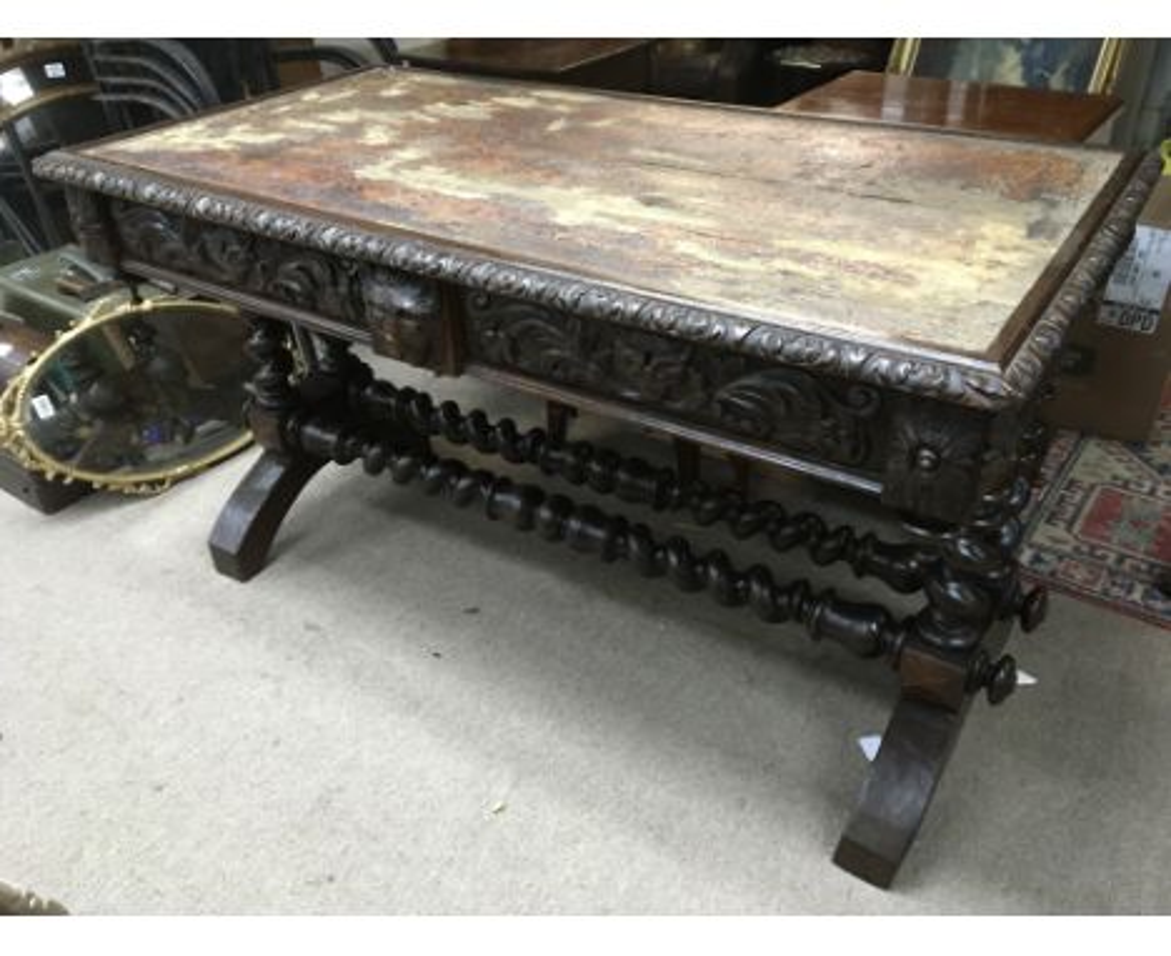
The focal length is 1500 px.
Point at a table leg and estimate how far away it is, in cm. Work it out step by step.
Position in the image: (944, 679)
Opposite edges: (864, 879), (1019, 479)
Size in pixels = √((1019 - 864)² + (879 - 479)²) = 429 px
Real size ≈ 55.7 cm
Depth = focal length · real size / size in pixels = 1500 · 55.7 / 429 = 194.8 cm
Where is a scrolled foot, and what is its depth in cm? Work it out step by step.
Position in the image: (897, 792)
Opposite edges: (859, 877), (934, 706)
Size in pixels = √((934 - 859)² + (877 - 706)²) = 187 px
Real size ≈ 24.2 cm
Depth = focal length · real size / size in pixels = 1500 · 24.2 / 187 = 194.1 cm
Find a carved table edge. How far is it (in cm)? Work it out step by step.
Position in the image: (644, 309)
Opposite edges: (36, 166), (1057, 346)
Size in pixels = √((1057 - 36)² + (346 - 166)²) = 1037 px
Real size ≈ 115.3 cm
Depth = focal length · real size / size in pixels = 1500 · 115.3 / 1037 = 166.8 cm
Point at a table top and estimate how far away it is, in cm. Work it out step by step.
Position in the image: (656, 203)
Opposite edges: (48, 158), (1077, 249)
Size in pixels = √((1077 - 48)² + (249 - 158)²) = 1033 px
Real size ≈ 132.3 cm
Depth = focal length · real size / size in pixels = 1500 · 132.3 / 1033 = 192.1 cm
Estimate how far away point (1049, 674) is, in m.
2.247
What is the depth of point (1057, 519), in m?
2.585
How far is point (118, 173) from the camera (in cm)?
205.6
